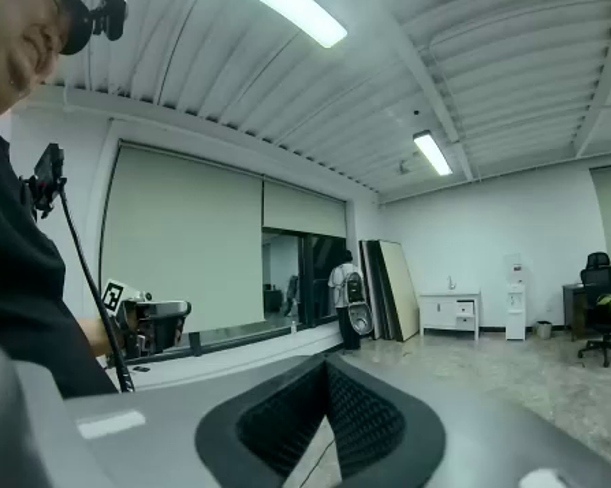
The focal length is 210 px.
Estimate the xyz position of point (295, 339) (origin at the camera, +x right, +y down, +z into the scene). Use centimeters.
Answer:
(-15.4, 134.6, 274.4)

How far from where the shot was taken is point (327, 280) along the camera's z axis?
362.8 cm

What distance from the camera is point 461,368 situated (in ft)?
6.015

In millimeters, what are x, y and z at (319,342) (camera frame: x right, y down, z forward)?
(180, 1453, 2847)

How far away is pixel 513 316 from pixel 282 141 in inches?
172.67

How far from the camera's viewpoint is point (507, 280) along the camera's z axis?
236.8 centimetres

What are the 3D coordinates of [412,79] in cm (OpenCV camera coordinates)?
(97.9, -160.6, 152.7)

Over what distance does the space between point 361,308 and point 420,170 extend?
8.835 ft

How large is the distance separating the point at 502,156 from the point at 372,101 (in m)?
2.692

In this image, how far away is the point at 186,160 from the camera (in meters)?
2.258

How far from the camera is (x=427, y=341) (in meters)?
2.962

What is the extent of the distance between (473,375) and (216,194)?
373.0cm

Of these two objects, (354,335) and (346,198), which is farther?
(346,198)

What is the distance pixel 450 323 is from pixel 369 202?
2.962 metres

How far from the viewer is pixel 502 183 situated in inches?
107.67

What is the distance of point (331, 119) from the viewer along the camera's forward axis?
224.2 centimetres

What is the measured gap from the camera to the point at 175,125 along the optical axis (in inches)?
76.72

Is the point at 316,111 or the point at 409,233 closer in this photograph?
the point at 316,111

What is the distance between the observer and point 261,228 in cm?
285.9

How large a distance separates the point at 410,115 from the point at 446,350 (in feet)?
10.798

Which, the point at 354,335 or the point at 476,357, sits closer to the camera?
the point at 476,357

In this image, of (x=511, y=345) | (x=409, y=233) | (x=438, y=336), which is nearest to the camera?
(x=511, y=345)

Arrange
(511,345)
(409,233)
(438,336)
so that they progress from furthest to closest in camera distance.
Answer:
(409,233), (438,336), (511,345)
